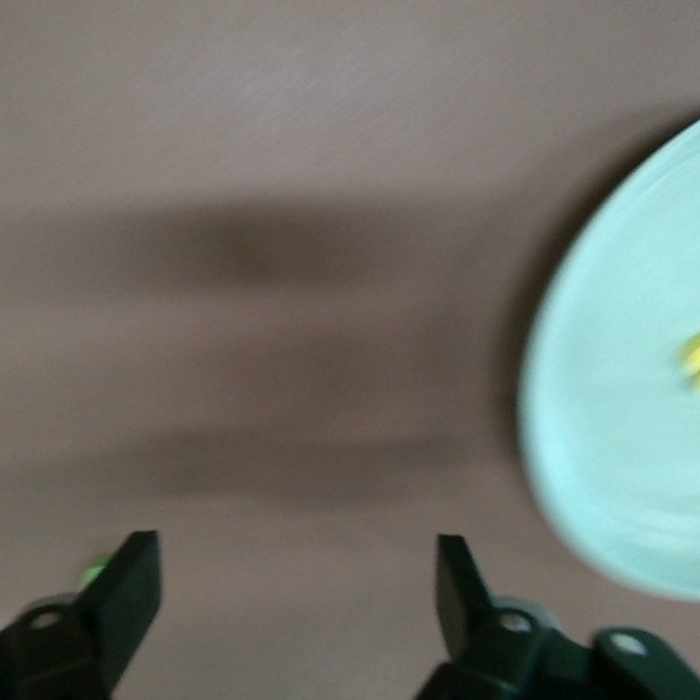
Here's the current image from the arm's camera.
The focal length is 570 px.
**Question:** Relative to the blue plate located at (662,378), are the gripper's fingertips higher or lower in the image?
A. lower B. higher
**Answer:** A.

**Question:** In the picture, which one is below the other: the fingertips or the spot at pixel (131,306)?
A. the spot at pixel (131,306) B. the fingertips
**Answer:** B.

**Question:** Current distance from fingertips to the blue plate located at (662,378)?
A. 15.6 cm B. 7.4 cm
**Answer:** A.

